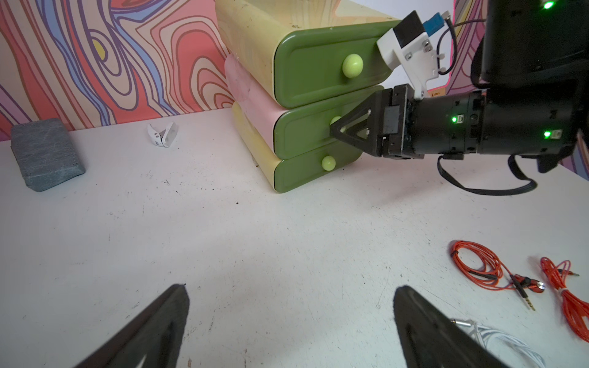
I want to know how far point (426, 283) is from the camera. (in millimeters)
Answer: 277 mm
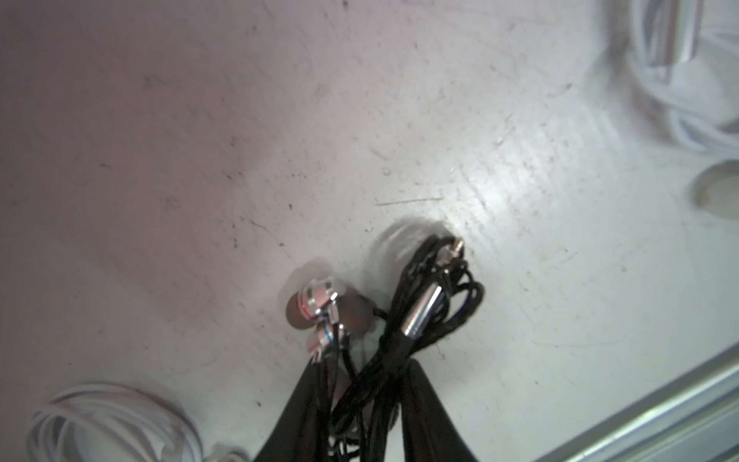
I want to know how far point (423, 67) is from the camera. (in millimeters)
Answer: 72 mm
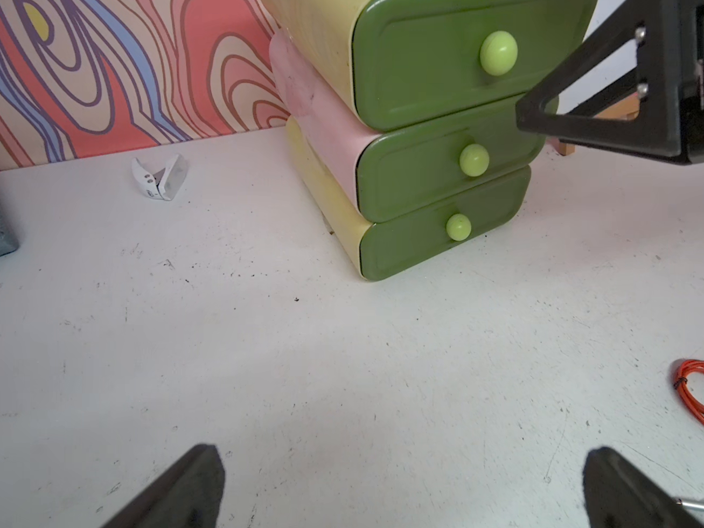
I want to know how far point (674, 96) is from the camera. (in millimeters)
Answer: 132 mm
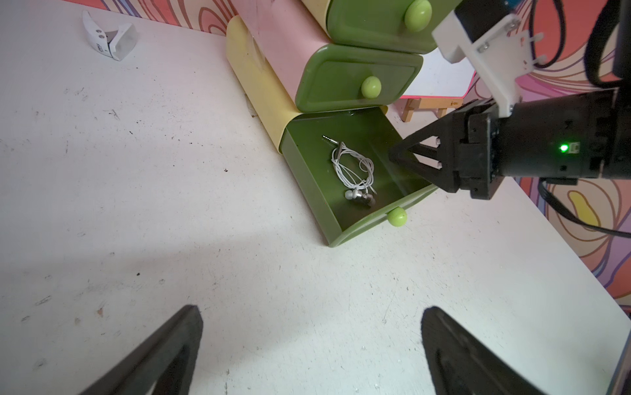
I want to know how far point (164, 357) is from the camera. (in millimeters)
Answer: 69 mm
